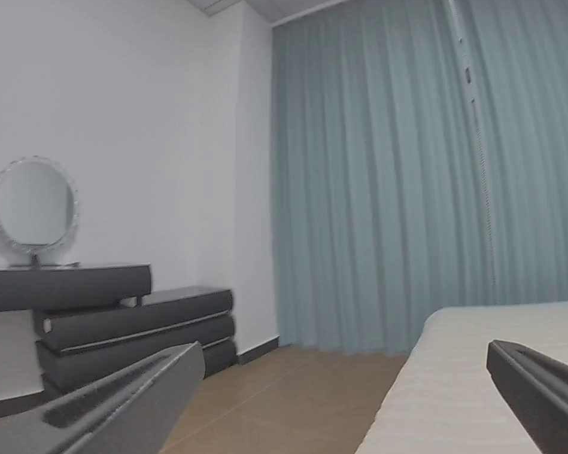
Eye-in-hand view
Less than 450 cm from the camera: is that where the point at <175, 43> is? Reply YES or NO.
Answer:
YES
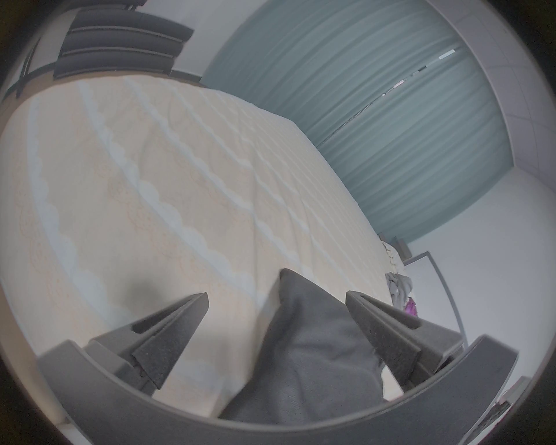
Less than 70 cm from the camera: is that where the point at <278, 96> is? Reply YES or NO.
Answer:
NO
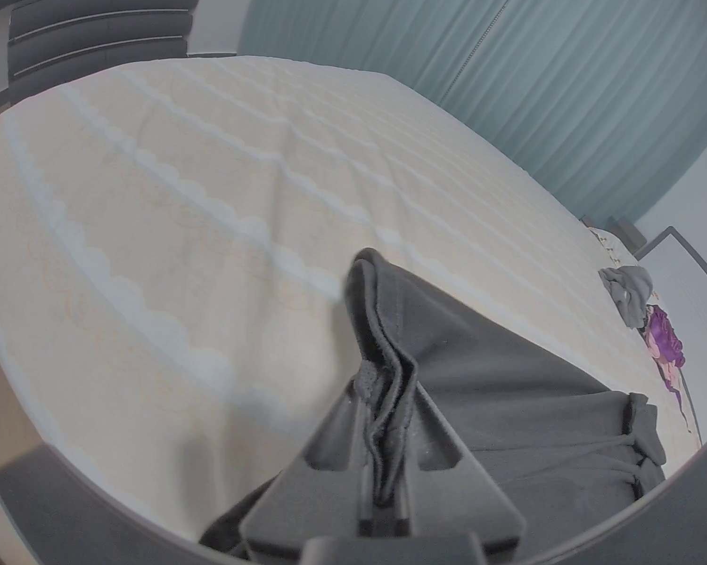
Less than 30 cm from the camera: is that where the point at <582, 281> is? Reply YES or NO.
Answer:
NO
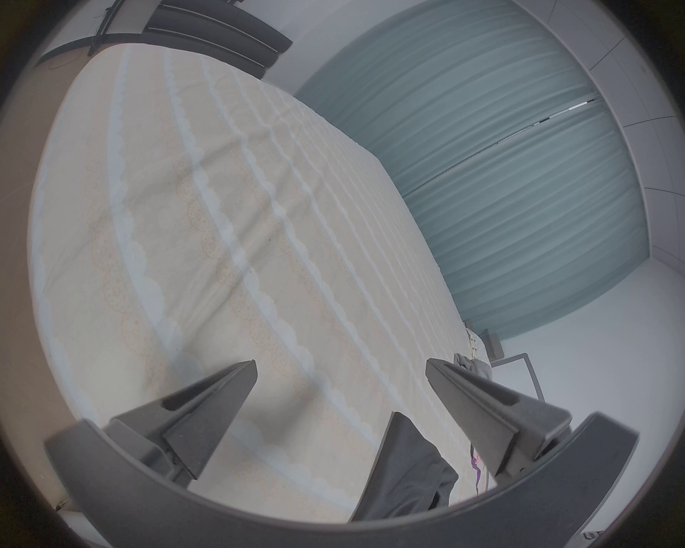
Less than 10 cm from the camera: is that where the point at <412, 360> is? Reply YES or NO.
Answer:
NO
